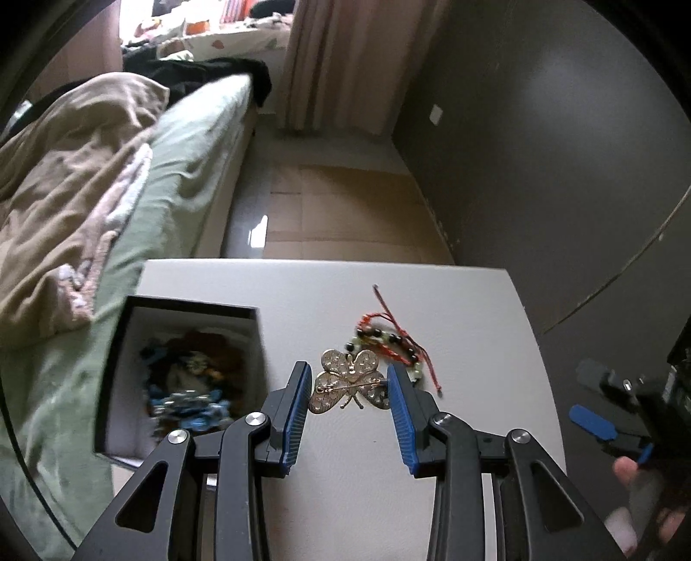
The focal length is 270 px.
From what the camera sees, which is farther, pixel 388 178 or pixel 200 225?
pixel 388 178

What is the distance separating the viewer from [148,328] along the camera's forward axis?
0.159m

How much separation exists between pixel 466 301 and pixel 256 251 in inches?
27.32

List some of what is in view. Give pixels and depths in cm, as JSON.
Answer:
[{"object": "white table", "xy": [467, 311], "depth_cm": 26.4}, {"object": "gold butterfly brooch", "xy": [346, 382], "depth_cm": 11.8}]

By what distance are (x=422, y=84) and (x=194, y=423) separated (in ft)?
5.009

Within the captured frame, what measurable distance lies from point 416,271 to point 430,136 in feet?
3.517

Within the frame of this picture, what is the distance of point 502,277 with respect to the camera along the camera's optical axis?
0.990 feet

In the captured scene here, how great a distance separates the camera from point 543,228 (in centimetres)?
53.9

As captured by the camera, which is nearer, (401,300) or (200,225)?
(401,300)

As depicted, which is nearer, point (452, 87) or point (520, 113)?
point (520, 113)

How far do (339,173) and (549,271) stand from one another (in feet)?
3.069

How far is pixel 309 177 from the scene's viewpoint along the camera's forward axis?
3.444 ft

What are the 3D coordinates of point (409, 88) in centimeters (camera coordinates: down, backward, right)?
(-116.7, -109.5, 33.9)

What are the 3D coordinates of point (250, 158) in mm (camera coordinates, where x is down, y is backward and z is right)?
(-669, -1065, -458)

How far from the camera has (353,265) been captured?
26.6 centimetres

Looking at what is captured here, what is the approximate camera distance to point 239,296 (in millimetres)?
223

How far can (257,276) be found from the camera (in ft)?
0.777

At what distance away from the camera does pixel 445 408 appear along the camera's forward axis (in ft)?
0.677
